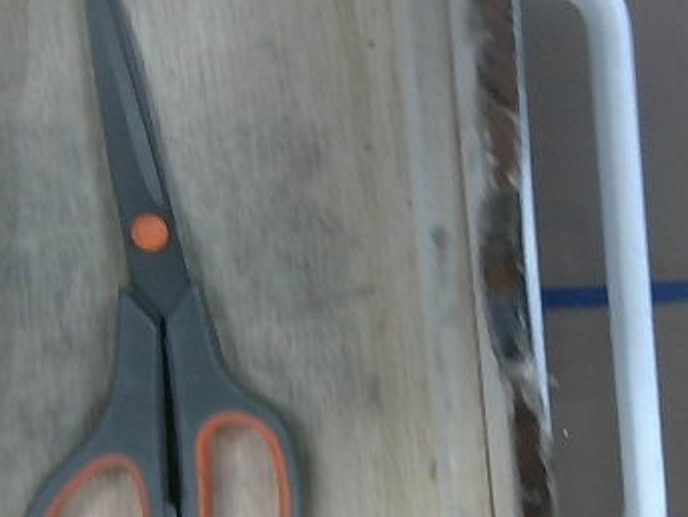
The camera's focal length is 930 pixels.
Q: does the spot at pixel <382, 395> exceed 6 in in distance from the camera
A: yes
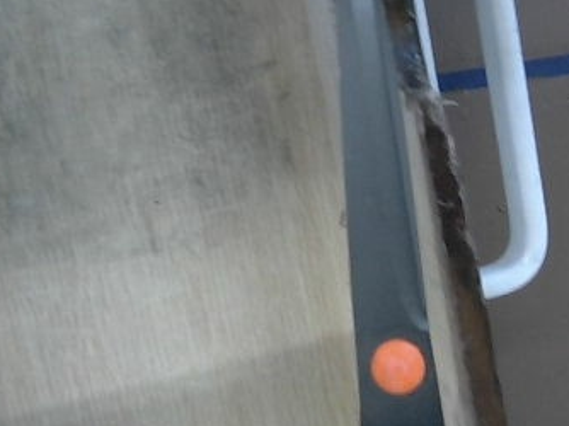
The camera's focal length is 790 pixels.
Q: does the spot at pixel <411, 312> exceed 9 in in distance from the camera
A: no
